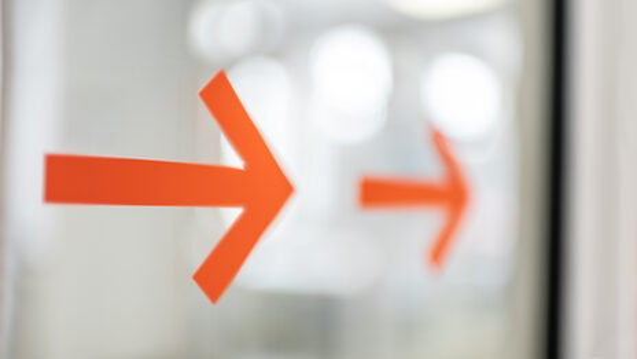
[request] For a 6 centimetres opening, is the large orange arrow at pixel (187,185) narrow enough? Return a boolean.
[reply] false
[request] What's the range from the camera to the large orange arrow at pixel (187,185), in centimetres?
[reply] 54.8 centimetres, roughly.
